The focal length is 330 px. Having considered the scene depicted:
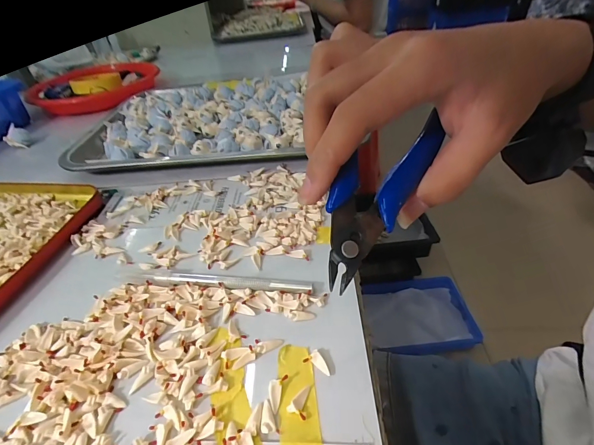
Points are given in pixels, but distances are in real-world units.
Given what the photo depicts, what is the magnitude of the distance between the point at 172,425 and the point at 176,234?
0.510ft

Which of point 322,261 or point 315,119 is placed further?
point 322,261

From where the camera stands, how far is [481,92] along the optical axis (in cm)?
14.6

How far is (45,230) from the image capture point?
11.63 inches

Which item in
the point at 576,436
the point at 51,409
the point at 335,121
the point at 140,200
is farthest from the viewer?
the point at 140,200

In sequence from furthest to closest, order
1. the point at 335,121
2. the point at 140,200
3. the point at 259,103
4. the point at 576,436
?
the point at 259,103 > the point at 140,200 > the point at 576,436 > the point at 335,121

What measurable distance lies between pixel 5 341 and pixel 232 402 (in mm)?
177

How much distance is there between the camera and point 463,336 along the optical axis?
95.2 centimetres

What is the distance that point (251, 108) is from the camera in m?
0.44

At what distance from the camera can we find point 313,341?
202 millimetres

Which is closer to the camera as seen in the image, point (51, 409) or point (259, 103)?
point (51, 409)

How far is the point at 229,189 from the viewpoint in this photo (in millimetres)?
339

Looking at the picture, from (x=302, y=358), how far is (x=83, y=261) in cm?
20.6

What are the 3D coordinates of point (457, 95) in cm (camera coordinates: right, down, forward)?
(7.0, -5.6, 14.6)

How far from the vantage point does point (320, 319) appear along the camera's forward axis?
0.704ft

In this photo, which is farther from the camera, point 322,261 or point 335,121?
point 322,261

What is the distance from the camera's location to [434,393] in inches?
12.84

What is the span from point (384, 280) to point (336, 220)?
1.04 m

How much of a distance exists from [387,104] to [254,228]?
174 millimetres

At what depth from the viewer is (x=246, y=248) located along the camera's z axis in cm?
26.8

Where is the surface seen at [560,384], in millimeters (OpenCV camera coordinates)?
(228, 140, 289)

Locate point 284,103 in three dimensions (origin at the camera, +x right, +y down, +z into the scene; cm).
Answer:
(-1.7, -16.1, 45.1)

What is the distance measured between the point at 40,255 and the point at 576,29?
15.76 inches
